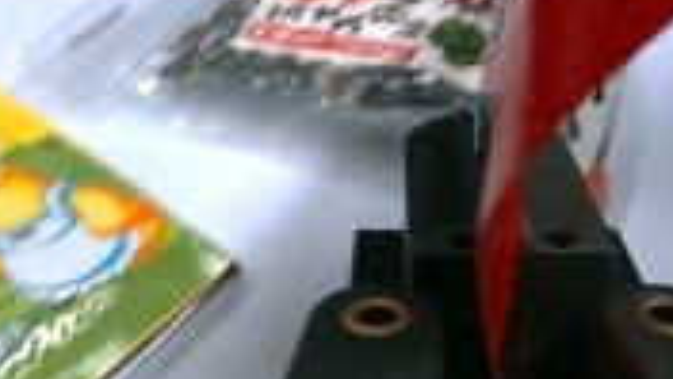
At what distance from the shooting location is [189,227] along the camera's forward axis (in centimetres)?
28.5

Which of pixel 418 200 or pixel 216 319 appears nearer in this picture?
pixel 418 200

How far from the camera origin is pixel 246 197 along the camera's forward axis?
32.0cm

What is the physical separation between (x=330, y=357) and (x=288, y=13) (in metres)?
0.33

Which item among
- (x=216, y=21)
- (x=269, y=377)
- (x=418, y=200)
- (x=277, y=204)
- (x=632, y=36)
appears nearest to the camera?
(x=632, y=36)

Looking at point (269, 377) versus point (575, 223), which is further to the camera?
point (269, 377)

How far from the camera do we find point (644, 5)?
0.06 m

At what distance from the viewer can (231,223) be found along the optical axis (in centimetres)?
30.9

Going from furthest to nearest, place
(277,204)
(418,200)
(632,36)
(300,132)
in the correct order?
(300,132), (277,204), (418,200), (632,36)

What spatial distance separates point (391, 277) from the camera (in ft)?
0.31

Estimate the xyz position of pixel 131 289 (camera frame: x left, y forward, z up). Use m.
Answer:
(0.062, 0.261, -0.030)

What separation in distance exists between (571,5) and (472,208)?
0.099 ft

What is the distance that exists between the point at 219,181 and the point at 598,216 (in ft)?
0.83

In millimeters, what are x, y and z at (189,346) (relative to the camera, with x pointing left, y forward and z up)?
(46, 267, -49)

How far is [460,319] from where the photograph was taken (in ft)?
0.27

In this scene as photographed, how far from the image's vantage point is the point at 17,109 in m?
0.33

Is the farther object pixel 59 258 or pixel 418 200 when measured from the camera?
pixel 59 258

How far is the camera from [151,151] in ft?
1.11

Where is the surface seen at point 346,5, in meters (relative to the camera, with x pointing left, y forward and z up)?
(-0.005, 0.383, 0.085)

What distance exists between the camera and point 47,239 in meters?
0.27

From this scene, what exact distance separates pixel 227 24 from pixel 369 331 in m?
0.33
